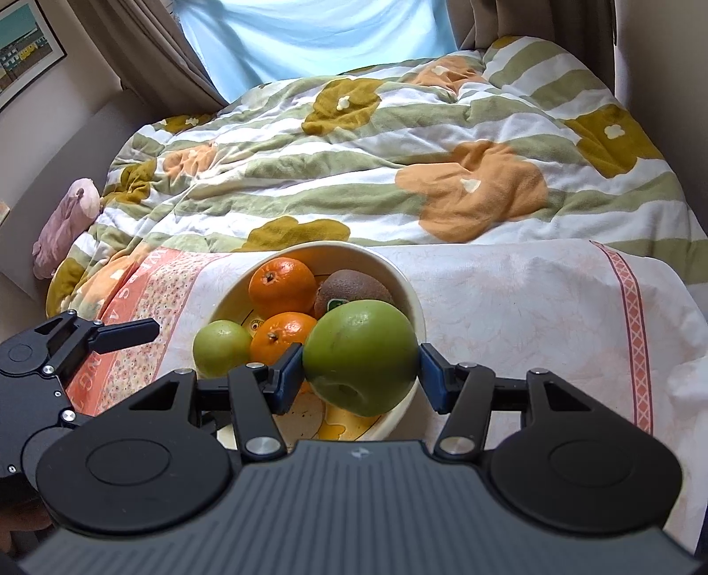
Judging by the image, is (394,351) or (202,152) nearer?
(394,351)

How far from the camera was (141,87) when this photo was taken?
1.197 meters

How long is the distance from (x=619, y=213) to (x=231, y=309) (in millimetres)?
561

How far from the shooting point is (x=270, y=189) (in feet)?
2.553

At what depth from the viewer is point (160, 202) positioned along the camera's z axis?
3.126ft

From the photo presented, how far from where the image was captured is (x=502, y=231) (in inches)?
19.61

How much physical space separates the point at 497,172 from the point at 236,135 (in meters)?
0.818

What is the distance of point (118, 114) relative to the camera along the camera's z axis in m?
1.138

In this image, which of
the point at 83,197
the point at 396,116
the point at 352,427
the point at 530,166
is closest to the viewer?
the point at 352,427

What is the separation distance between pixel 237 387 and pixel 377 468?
0.160ft

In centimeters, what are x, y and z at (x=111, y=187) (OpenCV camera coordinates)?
(-99.7, -34.3, 103.0)

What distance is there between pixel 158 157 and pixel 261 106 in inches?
16.98

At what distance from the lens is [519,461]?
1.90 inches

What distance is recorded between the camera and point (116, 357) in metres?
0.345

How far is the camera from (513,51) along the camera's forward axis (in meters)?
0.711

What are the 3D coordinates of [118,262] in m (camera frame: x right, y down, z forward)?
(-0.731, -0.027, 0.815)

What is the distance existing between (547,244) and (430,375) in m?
0.226

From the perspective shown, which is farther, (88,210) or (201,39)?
(201,39)

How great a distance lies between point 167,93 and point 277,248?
4.179 feet

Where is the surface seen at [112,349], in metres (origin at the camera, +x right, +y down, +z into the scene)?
(-0.159, 0.050, 0.166)

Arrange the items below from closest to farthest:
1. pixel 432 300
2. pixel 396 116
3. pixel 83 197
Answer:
pixel 432 300 < pixel 396 116 < pixel 83 197

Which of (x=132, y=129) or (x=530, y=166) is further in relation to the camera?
(x=132, y=129)

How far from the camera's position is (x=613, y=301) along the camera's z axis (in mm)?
199
